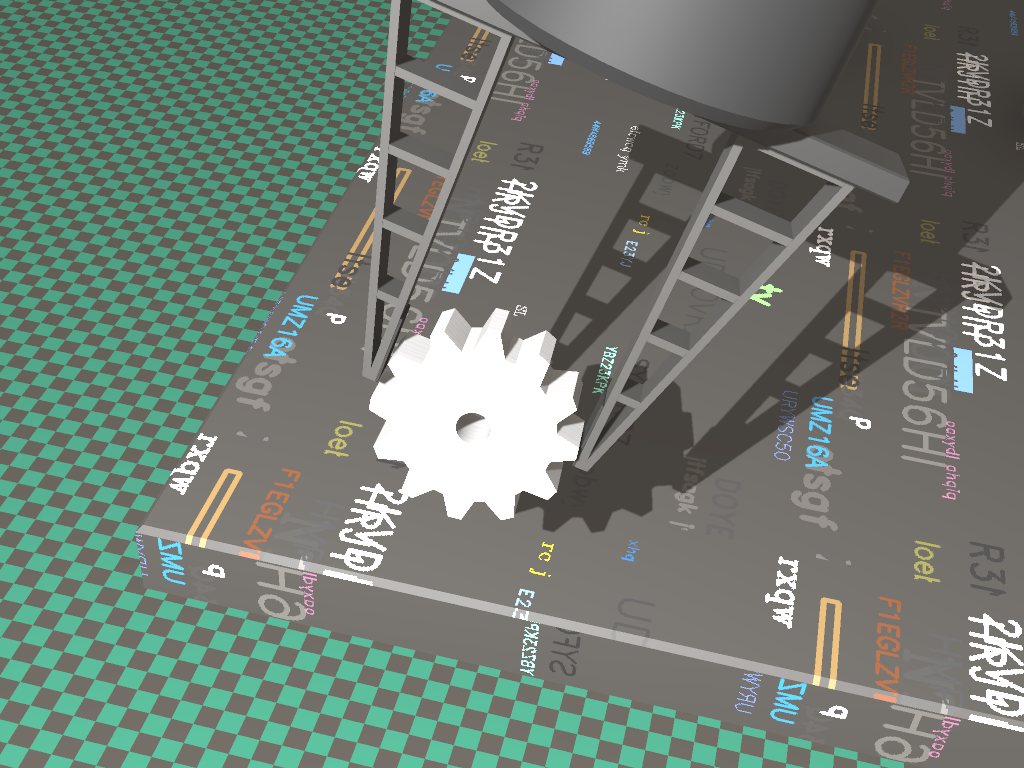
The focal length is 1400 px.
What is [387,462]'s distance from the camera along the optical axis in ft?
1.516

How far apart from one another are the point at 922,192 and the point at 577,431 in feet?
1.089

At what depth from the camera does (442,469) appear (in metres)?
0.341

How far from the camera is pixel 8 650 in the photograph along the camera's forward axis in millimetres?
1559

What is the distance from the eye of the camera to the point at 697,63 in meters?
0.260

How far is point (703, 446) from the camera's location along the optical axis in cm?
47.8

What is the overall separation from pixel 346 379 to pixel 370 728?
1089 mm

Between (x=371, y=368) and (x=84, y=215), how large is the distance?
1.995 meters

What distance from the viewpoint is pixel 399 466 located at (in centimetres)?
46.1

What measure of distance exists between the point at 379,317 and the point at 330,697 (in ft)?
4.158

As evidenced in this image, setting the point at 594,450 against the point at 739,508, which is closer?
the point at 594,450

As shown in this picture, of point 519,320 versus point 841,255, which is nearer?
point 519,320

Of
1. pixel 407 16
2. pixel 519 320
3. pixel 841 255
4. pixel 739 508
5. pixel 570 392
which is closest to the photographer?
pixel 407 16

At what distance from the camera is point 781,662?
40.9 cm

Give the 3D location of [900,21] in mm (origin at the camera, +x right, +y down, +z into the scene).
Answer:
(206, -192, 742)

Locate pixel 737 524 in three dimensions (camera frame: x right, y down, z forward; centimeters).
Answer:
(7.3, 4.5, 45.1)

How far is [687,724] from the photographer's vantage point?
154.1 cm

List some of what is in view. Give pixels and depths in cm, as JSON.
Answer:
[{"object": "gear", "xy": [490, 388], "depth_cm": 33.0}]
